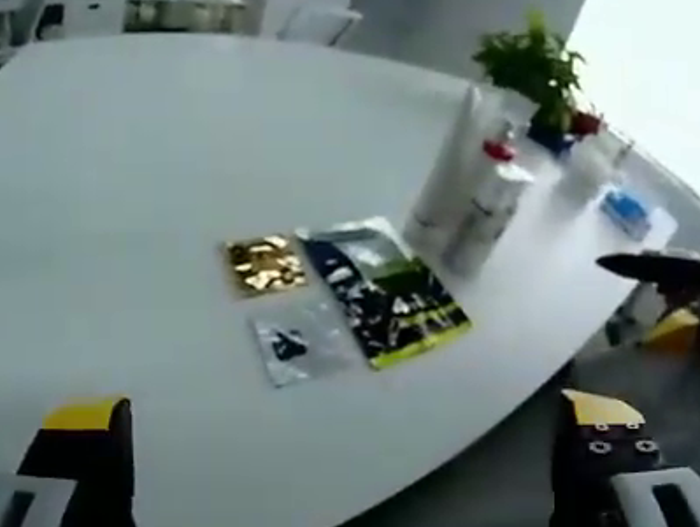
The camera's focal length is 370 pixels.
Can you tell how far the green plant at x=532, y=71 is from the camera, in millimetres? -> Roughly 856 mm.
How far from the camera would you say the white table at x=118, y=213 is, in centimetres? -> Roughly 30.1 cm.
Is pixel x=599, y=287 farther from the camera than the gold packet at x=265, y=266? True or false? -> True.
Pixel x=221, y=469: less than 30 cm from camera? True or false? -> True.
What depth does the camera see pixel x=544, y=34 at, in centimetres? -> Close to 85.8 cm.
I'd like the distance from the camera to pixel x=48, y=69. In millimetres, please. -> That's 492 mm.
